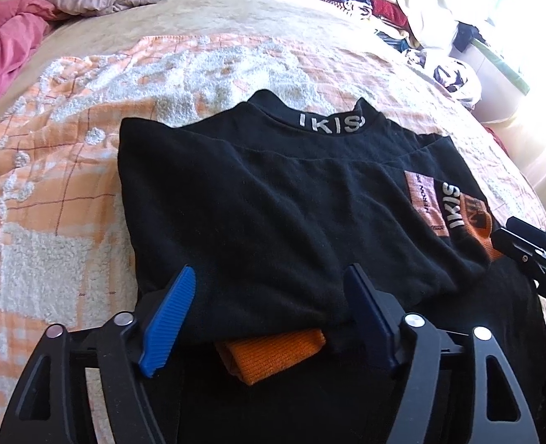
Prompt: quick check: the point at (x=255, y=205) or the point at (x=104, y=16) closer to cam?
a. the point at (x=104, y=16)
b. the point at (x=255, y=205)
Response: b.

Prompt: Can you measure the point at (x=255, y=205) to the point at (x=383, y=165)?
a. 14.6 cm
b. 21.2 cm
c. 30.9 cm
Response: a.

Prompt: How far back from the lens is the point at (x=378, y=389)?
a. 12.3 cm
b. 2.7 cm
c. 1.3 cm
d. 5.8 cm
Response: a.

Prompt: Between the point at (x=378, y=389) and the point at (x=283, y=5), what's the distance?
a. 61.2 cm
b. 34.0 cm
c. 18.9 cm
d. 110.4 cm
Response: d.

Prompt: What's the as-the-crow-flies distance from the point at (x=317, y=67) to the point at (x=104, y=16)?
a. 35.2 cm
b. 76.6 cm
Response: b.

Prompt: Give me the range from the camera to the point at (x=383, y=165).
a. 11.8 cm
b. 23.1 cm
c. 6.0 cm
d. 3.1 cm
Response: b.

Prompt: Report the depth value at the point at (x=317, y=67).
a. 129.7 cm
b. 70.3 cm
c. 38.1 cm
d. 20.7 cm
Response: c.

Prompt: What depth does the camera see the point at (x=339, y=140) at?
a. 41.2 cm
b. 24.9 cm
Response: b.

